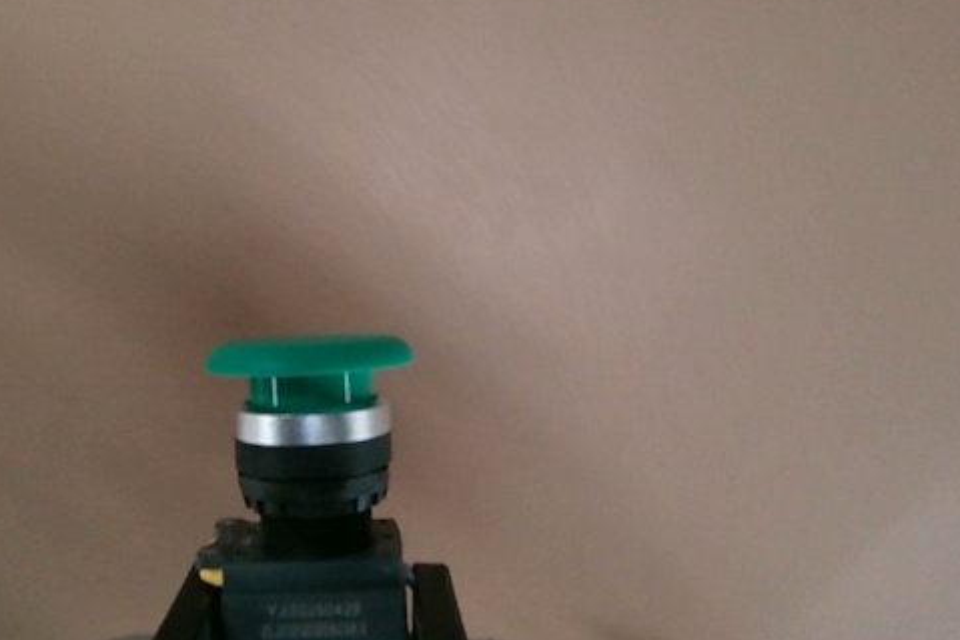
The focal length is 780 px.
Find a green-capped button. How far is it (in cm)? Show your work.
Pixel: (299, 374)
Endpoints: (309, 338), (309, 412)
Span in pixels = 412 - 338 = 74 px
Actual span ~ 1.3 cm
Distance = focal length * actual span / span in pixels = 780 * 1.3 / 74 = 13.7 cm
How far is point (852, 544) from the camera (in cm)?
30.3
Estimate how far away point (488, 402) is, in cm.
29.4
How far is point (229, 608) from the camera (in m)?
0.132
